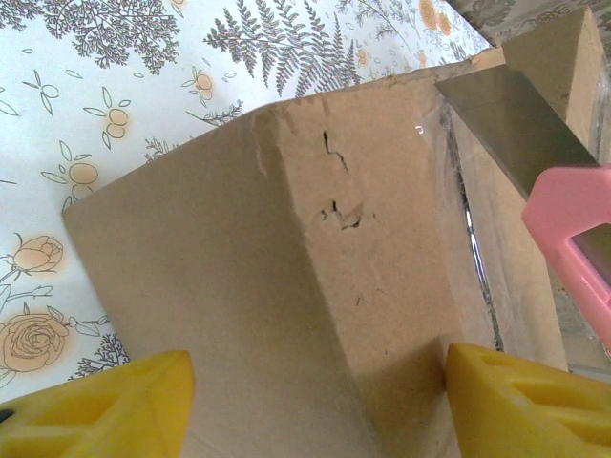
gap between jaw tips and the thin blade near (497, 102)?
About 3.1 inches straight-line.
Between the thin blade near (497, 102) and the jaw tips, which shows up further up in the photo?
In the photo, the thin blade near (497, 102) appears further up.
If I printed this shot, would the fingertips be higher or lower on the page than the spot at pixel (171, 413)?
The fingertips are higher in the shot.
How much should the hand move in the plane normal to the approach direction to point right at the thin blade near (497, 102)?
Move 1.8 inches to the right and 2.4 inches up.
